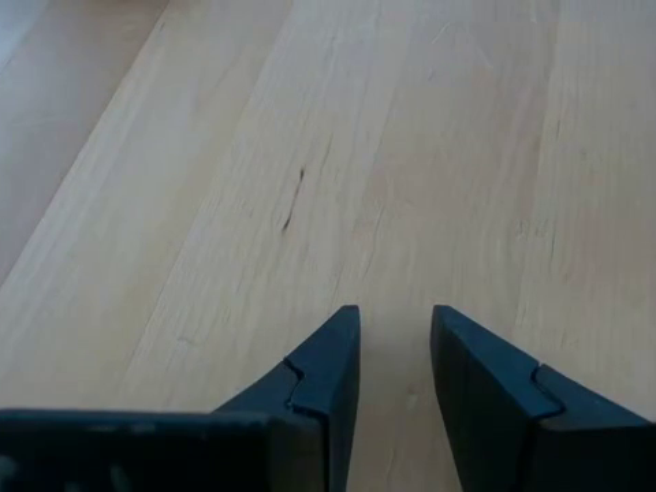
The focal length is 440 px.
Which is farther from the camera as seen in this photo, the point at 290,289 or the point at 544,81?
the point at 544,81

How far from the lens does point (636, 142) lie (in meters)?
0.13

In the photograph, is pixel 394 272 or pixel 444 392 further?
pixel 394 272

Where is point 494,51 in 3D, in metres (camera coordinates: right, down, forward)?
(0.055, -0.065, 0.145)

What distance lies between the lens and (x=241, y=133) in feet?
0.46

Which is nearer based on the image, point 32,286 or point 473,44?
point 32,286

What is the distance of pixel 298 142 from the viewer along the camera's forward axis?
0.451 feet

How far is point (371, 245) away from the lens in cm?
12.1

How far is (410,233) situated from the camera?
0.397ft

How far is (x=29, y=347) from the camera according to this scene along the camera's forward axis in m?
0.12

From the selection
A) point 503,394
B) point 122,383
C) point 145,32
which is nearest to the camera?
point 503,394

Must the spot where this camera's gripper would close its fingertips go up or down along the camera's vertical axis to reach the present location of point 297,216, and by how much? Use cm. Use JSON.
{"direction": "up", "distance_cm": 2.8}

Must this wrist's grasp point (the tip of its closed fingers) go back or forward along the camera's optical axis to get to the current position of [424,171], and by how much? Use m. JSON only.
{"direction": "forward", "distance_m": 0.020}

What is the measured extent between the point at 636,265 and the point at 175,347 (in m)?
0.12

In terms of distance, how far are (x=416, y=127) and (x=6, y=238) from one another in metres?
0.13

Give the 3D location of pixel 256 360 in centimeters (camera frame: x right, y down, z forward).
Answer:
(-1.8, 2.9, 11.1)

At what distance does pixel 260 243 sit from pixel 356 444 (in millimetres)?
58

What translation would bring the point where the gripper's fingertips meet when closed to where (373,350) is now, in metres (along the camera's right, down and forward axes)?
(-0.003, 0.006, 0.000)

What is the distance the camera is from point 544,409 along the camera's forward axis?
0.194 ft

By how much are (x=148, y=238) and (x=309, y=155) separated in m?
0.05

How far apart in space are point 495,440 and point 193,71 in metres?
0.14

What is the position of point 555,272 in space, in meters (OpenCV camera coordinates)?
(0.060, 0.007, 0.113)

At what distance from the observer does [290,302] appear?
11.6 cm

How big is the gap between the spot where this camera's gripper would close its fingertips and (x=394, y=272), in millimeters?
16

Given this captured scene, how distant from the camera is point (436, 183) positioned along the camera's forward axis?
0.418 feet

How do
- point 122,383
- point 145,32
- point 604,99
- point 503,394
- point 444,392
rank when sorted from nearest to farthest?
1. point 503,394
2. point 444,392
3. point 122,383
4. point 604,99
5. point 145,32

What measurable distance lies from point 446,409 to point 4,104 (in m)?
0.17
